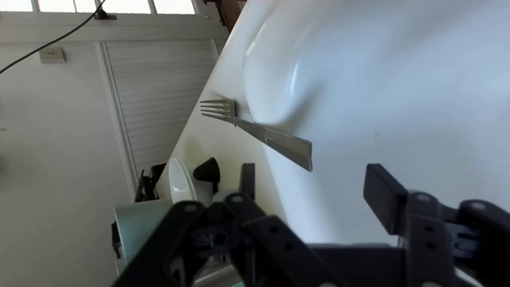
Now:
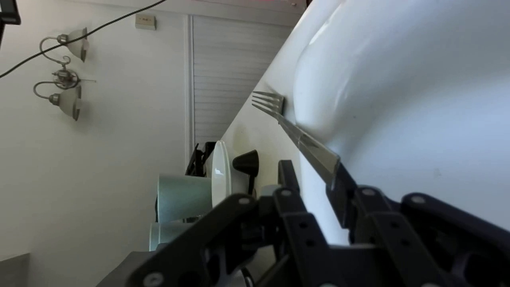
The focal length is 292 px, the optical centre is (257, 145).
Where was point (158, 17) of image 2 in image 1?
[66, 49]
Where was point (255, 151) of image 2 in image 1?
[212, 159]
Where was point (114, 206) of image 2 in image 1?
[57, 262]
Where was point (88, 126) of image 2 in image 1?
[6, 180]
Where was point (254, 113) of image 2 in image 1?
[205, 122]
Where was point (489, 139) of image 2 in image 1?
[410, 99]
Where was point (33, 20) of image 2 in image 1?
out of view
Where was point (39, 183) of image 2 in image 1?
out of view
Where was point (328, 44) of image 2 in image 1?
[270, 44]
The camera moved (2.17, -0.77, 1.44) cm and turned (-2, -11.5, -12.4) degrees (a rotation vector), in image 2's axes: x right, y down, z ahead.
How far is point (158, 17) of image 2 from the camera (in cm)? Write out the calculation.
In image 1: (66, 49)
Lens distortion: small
Corrected for the turn = (66, 49) rotated by (2, 11.5, 12.4) degrees = (162, 17)
Parallax in x = 162 − 158 = 4 px, too small to triangulate
Depth by eye ≈ 195.4 cm
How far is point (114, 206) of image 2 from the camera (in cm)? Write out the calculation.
In image 1: (57, 262)
Lens distortion: small
Corrected for the turn = (57, 262) rotated by (2, 11.5, 12.4) degrees = (119, 204)
Parallax in x = 119 − 114 = 5 px, too small to triangulate
Depth by eye ≈ 163.7 cm
